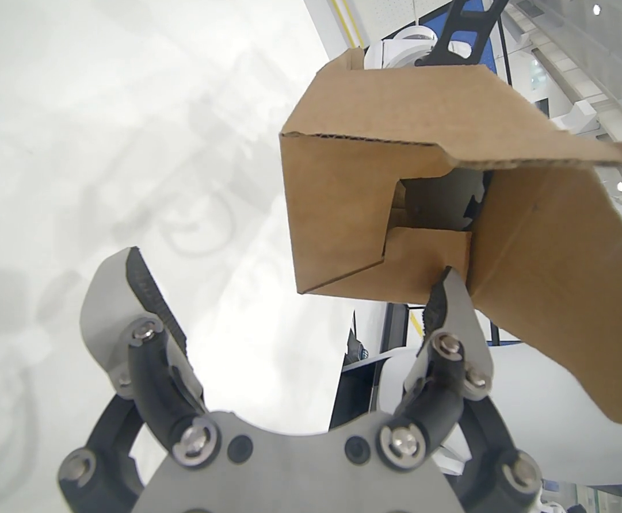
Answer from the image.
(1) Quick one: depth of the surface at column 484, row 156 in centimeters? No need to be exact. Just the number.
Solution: 6
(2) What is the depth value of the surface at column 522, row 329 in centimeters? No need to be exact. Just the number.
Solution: 10
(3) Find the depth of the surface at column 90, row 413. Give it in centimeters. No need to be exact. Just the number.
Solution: 16
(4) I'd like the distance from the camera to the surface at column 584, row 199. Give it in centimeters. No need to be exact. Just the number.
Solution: 7
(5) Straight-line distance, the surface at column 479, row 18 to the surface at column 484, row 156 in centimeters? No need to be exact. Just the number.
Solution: 19
